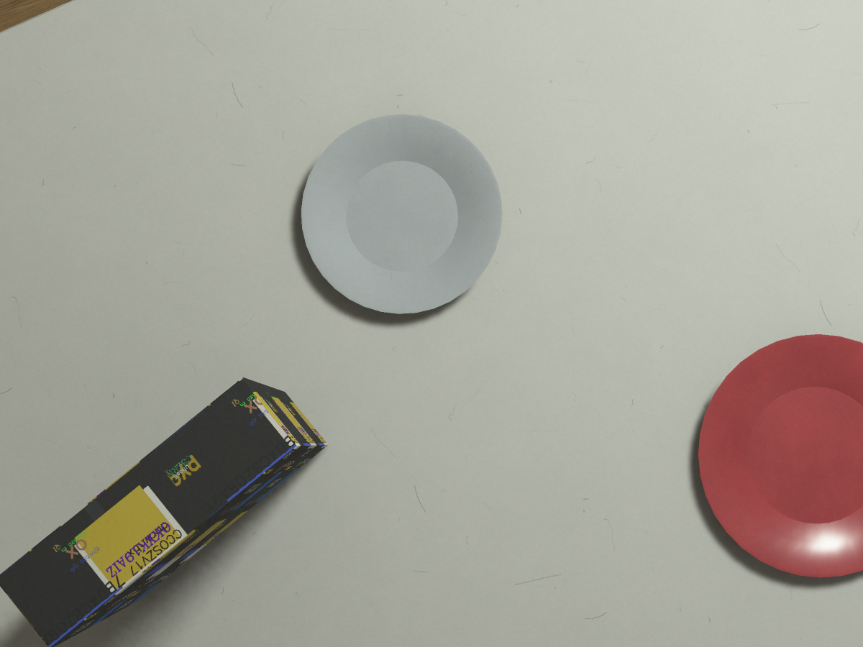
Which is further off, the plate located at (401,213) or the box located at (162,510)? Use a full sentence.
Given the plate located at (401,213) and the box located at (162,510), the farther one from the lens is the plate.
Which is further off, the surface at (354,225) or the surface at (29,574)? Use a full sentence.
Given the surface at (354,225) and the surface at (29,574), the farther one from the lens is the surface at (354,225).
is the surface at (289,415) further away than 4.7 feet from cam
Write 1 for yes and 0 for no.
0
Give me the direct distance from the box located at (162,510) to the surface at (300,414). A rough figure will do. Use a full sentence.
A string stretched from the box located at (162,510) to the surface at (300,414) would measure 1 foot.
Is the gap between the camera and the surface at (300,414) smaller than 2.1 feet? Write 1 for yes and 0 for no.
0
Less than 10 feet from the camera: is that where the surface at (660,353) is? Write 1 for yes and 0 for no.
1
